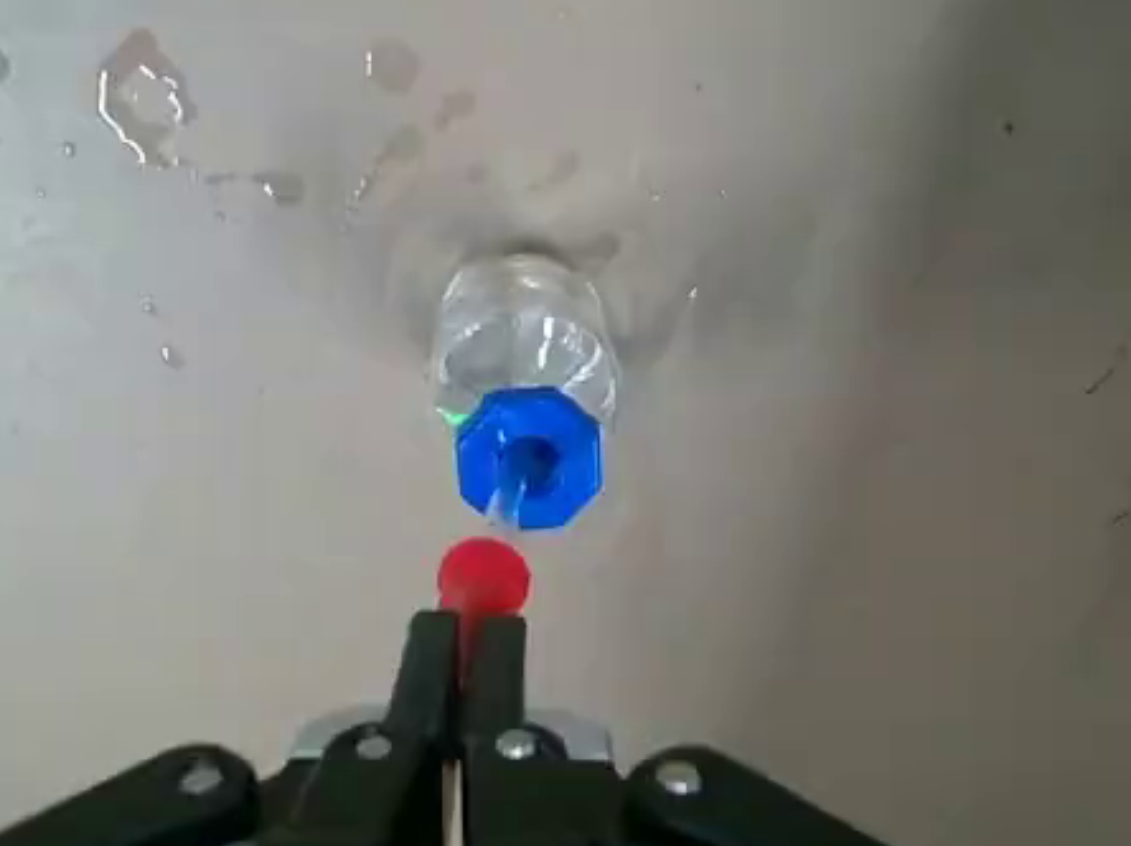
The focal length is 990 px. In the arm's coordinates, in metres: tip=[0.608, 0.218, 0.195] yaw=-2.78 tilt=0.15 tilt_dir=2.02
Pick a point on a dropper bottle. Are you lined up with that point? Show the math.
Dropper bottle: at (524, 369)
Going straight down, the gripper lands at: (486, 453)
Gap right in the picture ≈ 0.010 m
Gap up in the picture ≈ 0.008 m
Picture right, in the arm's axes = (cos(yaw), sin(yaw)) = (cos(-2.78), sin(-2.78)) = (-0.935, -0.354)
Picture up, in the arm's axes = (-sin(yaw), cos(yaw)) = (0.354, -0.935)
Move = gap right * picture right + gap up * picture up = 0.010 * (-0.935, -0.354) + 0.008 * (0.354, -0.935) = (-0.007, -0.011) m
Target = tip + move = (0.608, 0.218) + (-0.007, -0.011) = (0.601, 0.207) m
Length of the move = sqrt((-0.007)^2 + (-0.011)^2) = 0.013 m
Lined up (within 0.02 m)? 0.013 < 0.02, so yes
